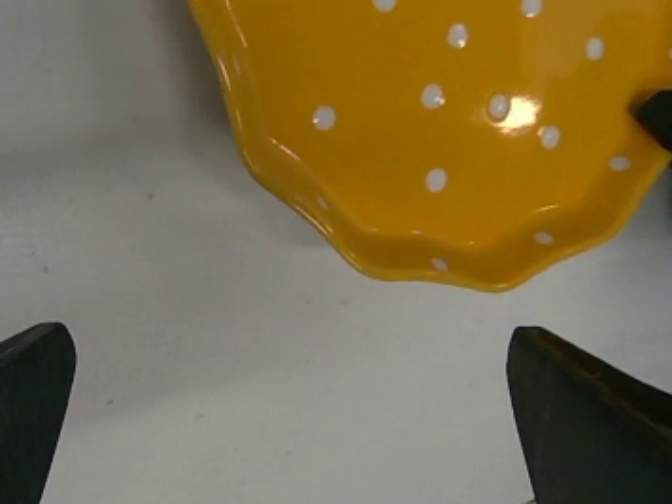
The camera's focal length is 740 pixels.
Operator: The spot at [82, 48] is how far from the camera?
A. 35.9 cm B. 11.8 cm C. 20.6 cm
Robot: C.
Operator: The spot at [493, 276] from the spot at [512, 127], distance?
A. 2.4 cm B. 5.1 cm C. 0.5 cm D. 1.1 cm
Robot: B.
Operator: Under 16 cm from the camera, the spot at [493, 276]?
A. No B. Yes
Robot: A.
